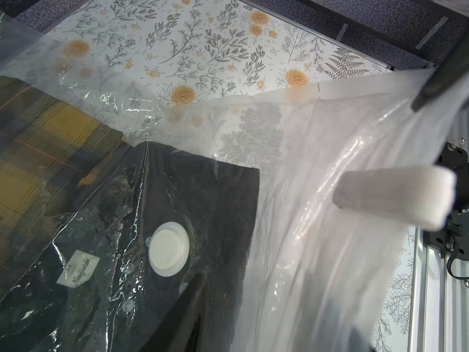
Is the plaid cloth shirt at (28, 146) leftward or rightward of the gripper? Answer: left
If the hand keeps moving straight where it points, how far until the fingertips are level with the plaid cloth shirt (millimeters)? Just the number. Answer: 160
